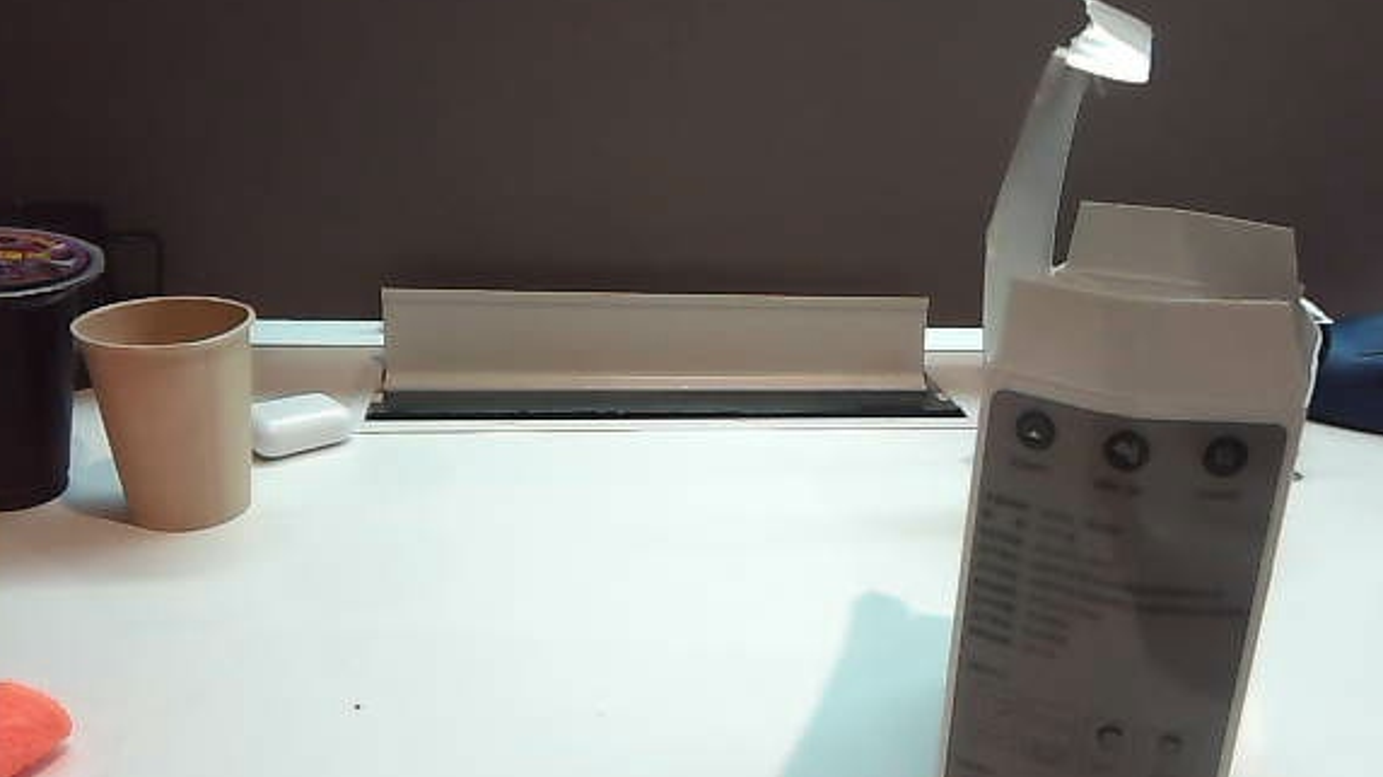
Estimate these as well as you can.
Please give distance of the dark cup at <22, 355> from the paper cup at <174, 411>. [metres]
0.071 m
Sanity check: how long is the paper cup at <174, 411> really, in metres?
0.110 m
